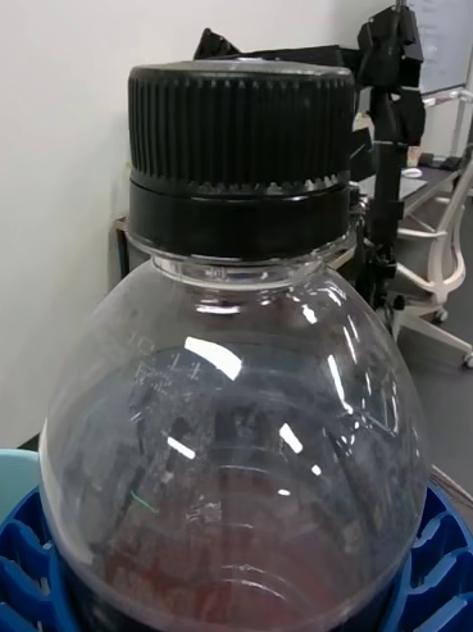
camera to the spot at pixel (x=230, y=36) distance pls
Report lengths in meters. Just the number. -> 1.95
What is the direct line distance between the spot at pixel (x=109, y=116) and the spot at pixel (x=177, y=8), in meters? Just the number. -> 0.47
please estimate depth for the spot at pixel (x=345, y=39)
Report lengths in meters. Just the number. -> 2.71
